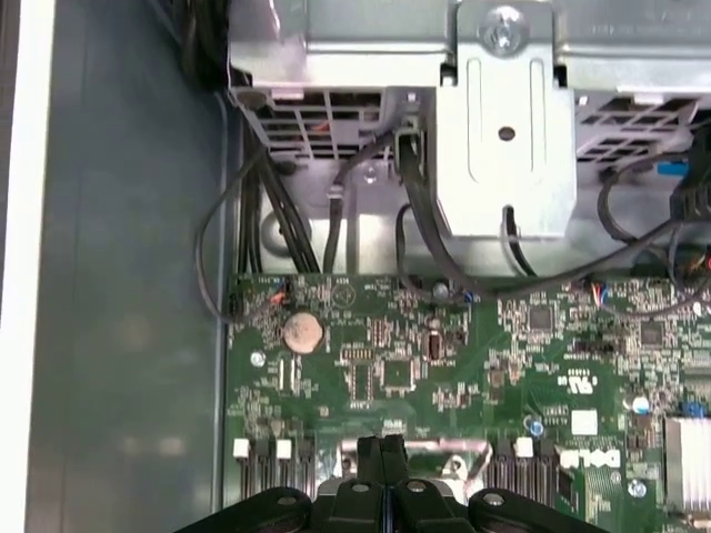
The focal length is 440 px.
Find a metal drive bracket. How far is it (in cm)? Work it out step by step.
Location: (500, 119)
Edge pixels: (428, 118), (573, 118)
Size in pixels = 573 − 428 = 145 px
Actual size ≈ 5.0 cm
Distance = focal length × actual size ÷ size in pixels = 440 × 5.0 ÷ 145 = 15.2 cm
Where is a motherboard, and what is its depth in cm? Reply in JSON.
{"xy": [553, 400], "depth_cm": 22.7}
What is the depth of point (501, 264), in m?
0.244
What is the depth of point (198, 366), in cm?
19.7
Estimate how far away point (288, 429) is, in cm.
22.6
